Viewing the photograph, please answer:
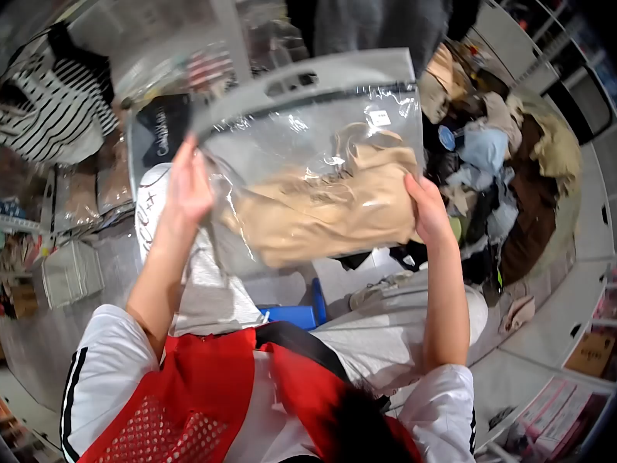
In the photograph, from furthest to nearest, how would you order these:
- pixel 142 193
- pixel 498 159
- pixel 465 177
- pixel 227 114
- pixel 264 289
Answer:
pixel 264 289 → pixel 465 177 → pixel 498 159 → pixel 142 193 → pixel 227 114

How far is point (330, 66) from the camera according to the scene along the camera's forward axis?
0.252 metres

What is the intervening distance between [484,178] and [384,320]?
1.809ft

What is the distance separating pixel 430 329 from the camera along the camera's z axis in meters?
0.313

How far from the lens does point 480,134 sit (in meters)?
0.507

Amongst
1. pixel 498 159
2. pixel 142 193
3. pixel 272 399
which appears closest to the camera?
pixel 272 399

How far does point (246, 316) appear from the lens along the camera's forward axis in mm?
427

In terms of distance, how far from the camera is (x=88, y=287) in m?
0.587

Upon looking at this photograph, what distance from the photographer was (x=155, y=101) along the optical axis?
535 millimetres

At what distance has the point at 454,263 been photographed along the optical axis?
300 mm

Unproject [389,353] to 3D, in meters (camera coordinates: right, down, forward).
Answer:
(0.144, 0.209, 0.354)

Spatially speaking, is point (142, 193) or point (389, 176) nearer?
point (389, 176)

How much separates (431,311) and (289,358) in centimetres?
22.4

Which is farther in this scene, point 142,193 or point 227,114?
point 142,193

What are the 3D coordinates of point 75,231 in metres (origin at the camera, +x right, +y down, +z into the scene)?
(-0.815, 0.000, 0.532)

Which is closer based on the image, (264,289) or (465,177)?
(465,177)

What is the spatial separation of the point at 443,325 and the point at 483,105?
64.5 cm

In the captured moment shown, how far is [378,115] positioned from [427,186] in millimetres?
123

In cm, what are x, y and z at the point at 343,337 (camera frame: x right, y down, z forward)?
(6.9, 20.0, 41.7)

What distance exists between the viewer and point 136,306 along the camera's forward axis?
0.846 feet

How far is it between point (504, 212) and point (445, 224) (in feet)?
1.571

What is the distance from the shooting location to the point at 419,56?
0.374m

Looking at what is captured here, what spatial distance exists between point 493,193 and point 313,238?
60.9 cm
